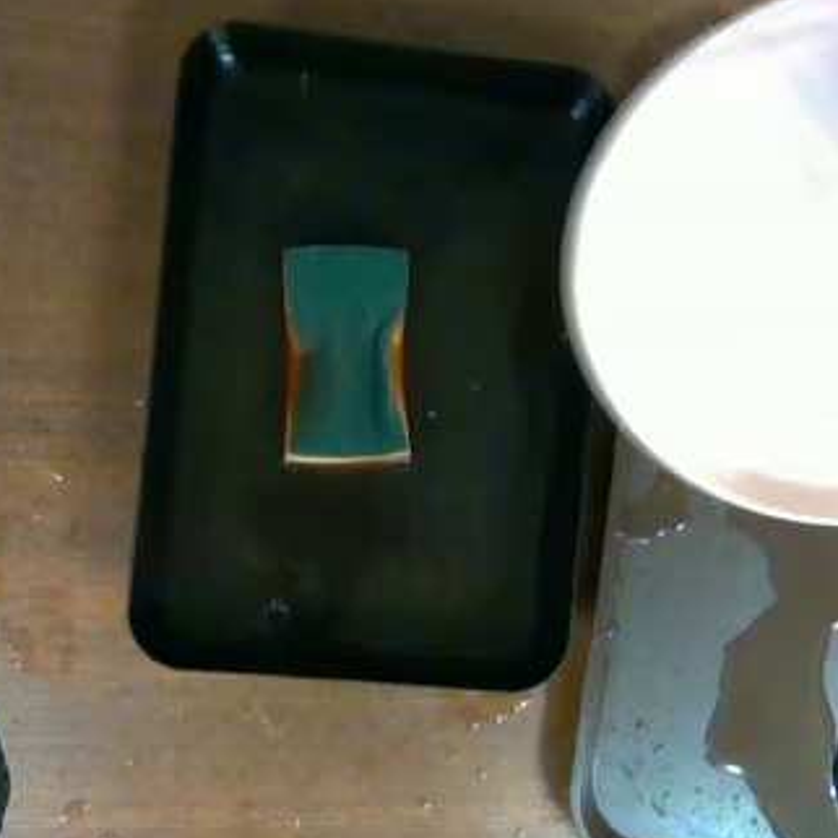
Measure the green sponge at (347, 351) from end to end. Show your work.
Real size ~ 9.5 cm
Edges: (347, 245), (347, 464)
Size in pixels = 464 - 245 = 219 px
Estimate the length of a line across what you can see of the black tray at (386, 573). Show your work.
Real size ~ 28.4 cm
Edges: (345, 674), (404, 50)
Size in pixels = sqrt((404 - 345)**2 + (674 - 50)**2) = 627 px
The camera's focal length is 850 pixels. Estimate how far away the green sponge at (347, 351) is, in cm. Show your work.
Distance = focal length * real size / size in pixels = 850 * 9.5 / 219 = 36.9 cm
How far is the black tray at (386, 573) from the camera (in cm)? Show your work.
Distance = focal length * real size / size in pixels = 850 * 28.4 / 627 = 38.5 cm
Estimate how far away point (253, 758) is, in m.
0.39
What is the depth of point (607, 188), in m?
0.28
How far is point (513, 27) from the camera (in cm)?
40.3
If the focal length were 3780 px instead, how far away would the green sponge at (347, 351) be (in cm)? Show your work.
Distance = focal length * real size / size in pixels = 3780 * 9.5 / 219 = 164.0 cm
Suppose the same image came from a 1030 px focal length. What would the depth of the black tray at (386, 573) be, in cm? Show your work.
Distance = focal length * real size / size in pixels = 1030 * 28.4 / 627 = 46.7 cm
